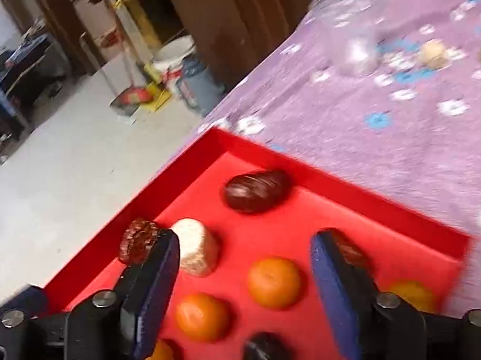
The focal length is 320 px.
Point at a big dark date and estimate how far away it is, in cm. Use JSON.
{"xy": [255, 193], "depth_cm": 23.7}
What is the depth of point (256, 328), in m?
0.185
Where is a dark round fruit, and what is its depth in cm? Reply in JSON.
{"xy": [267, 355], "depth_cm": 15.3}
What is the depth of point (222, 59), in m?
1.685
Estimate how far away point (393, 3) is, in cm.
43.1
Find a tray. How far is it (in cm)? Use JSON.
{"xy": [406, 244], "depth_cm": 18.9}
